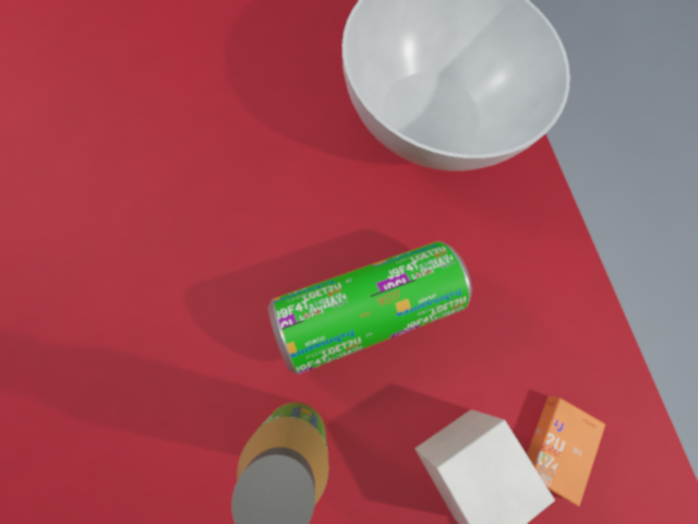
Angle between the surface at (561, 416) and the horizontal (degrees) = 1
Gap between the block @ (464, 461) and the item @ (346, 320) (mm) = 69
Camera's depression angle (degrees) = 74
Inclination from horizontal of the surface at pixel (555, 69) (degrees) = 82
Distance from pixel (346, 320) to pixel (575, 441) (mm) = 186
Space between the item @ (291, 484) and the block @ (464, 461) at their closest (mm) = 65
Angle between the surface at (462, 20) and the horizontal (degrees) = 61
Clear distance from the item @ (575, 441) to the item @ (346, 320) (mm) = 95
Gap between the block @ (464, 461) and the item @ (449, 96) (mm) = 167
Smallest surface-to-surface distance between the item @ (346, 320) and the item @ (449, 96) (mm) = 53
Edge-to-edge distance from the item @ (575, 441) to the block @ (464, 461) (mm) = 7
